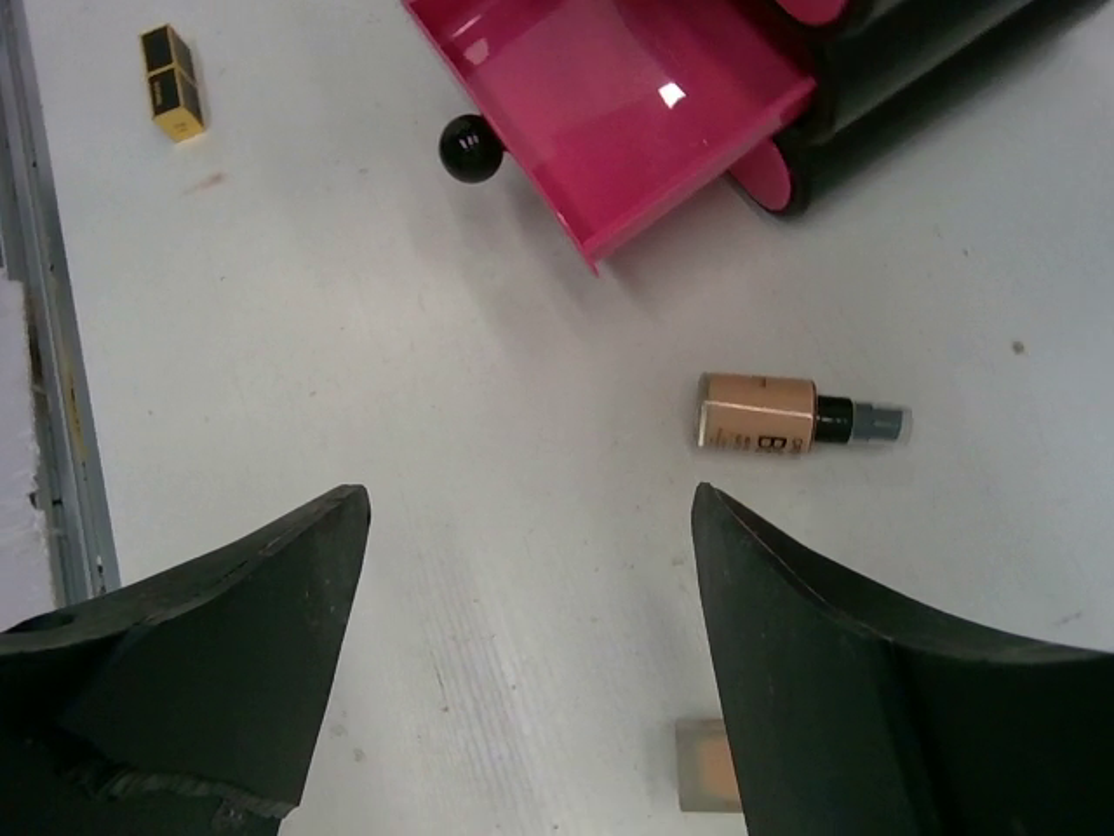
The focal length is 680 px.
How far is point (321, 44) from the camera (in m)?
0.453
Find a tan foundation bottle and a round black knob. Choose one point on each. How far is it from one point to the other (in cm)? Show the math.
Tan foundation bottle: at (749, 413), depth ≈ 30.9 cm
Round black knob: at (470, 148), depth ≈ 31.1 cm
Offset across the image ≈ 17.5 cm
Depth offset = 31.1 − 30.9 = 0.2 cm
Distance = √(offset across the image² + depth offset²) = √(17.5² + 0.2²) = 17.5 cm
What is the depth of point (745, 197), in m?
0.375
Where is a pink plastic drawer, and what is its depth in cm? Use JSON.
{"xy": [624, 103], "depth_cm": 32.4}
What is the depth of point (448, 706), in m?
0.327
